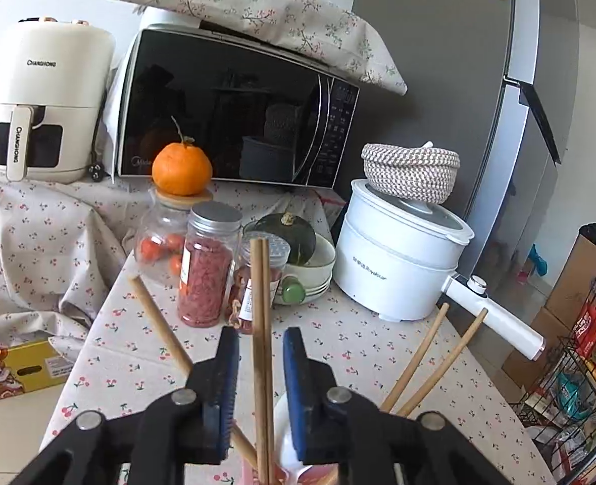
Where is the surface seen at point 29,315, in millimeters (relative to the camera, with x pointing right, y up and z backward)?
(-475, -126, -389)

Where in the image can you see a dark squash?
(299,249)

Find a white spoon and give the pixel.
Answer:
(291, 452)

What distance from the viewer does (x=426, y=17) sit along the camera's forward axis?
0.605m

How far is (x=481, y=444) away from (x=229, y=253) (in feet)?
1.326

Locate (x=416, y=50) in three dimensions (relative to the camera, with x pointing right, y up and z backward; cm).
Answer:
(32.0, 49.2, -65.2)

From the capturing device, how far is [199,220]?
1.002ft

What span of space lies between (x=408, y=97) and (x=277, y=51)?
0.386 m

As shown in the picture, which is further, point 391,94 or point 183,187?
point 391,94

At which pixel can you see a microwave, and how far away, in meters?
(234,118), 0.492 meters

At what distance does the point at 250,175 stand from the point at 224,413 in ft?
1.740

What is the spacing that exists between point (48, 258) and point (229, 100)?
40.6 cm

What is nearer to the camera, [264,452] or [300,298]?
[264,452]

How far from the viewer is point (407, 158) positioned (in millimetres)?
442

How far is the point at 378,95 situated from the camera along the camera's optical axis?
30.22 inches

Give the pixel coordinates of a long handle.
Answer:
(497, 319)

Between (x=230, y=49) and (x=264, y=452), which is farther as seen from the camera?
(x=230, y=49)

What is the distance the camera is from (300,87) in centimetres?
52.6

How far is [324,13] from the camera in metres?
0.455

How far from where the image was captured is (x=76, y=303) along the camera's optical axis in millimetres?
442

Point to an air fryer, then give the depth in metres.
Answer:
(41, 102), 0.326 metres

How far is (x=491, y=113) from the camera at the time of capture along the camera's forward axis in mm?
533
